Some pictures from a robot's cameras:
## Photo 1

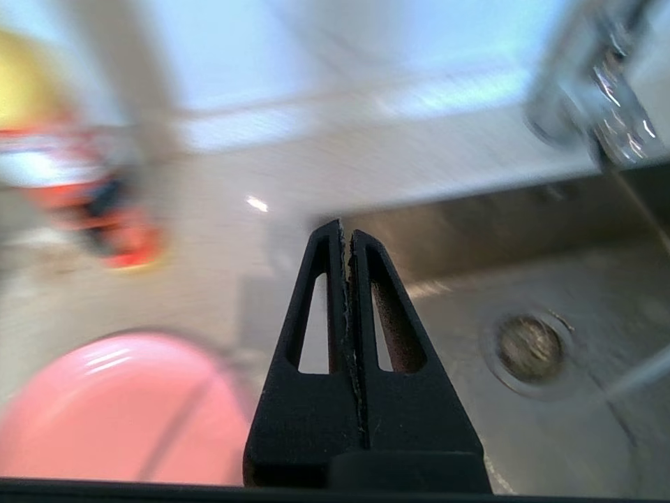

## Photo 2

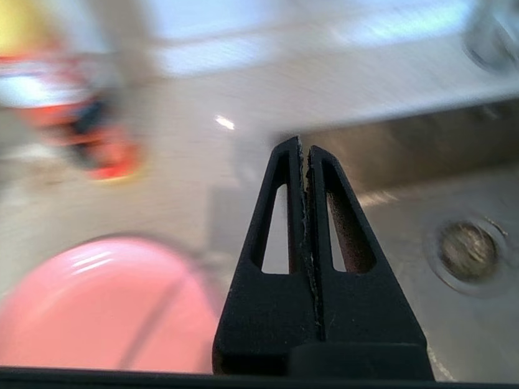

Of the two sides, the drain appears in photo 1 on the right.
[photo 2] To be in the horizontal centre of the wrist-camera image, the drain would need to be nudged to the left.
